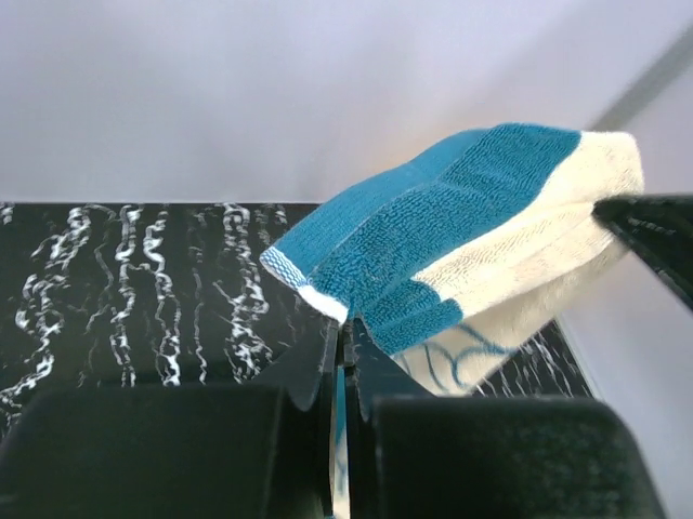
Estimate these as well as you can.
- The spot at (x=330, y=177) is it farther from camera than the spot at (x=48, y=164)? (Y/N)
= Y
- The spot at (x=302, y=158) is it farther from camera than the spot at (x=488, y=213)? (Y/N)
= Y
- The spot at (x=599, y=387) is it farther from camera than the spot at (x=419, y=48)? (Y/N)
= Y
- please estimate depth for the spot at (x=208, y=119)
Report lengths in cm. Just the number.
= 58.0
- How far would I have to move to get from the spot at (x=419, y=48) to the spot at (x=48, y=164) in a straight line (cm)? Just the number.
= 53.7
